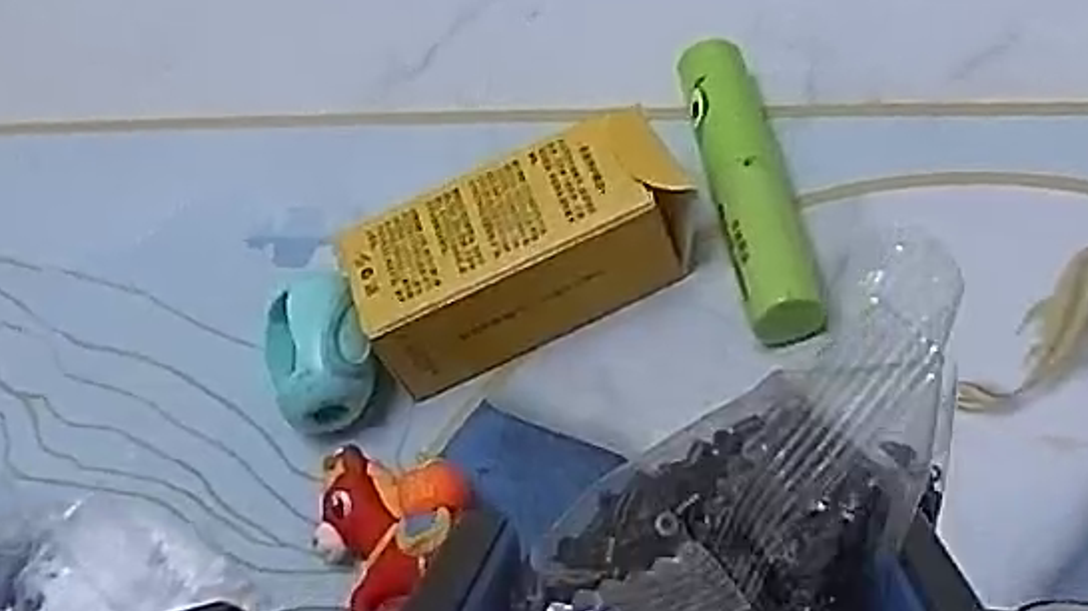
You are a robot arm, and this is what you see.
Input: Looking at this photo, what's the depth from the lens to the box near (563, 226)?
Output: It's 12.8 inches away.
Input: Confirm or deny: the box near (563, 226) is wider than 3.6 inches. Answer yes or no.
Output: No
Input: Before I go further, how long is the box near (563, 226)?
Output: 3.1 inches or so.
